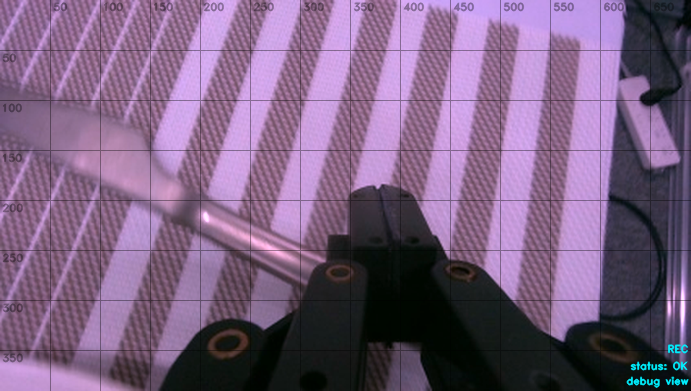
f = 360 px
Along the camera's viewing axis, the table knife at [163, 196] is 0.112 m out.
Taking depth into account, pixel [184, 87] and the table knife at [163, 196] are 0.038 m apart.
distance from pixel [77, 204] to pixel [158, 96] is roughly 0.043 m
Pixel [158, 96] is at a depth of 0.119 m.
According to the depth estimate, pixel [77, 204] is 0.111 m from the camera.
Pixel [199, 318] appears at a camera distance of 0.105 m.
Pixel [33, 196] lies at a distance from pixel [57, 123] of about 0.025 m.
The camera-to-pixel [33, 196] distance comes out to 0.111 m.
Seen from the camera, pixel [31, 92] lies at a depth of 0.118 m.
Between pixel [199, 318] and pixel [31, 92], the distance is 0.096 m.
